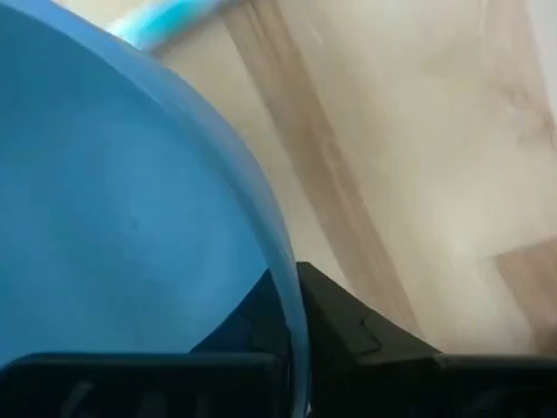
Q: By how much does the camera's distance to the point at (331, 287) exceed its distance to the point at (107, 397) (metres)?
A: 0.052 meters.
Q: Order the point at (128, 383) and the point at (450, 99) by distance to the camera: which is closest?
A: The point at (128, 383).
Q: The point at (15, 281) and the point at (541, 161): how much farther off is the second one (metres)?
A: 0.021 meters.
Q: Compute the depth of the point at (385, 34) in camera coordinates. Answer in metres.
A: 0.129 meters.
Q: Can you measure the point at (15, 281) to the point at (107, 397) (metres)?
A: 0.106 meters.
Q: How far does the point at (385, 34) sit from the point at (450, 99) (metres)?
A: 0.032 meters.
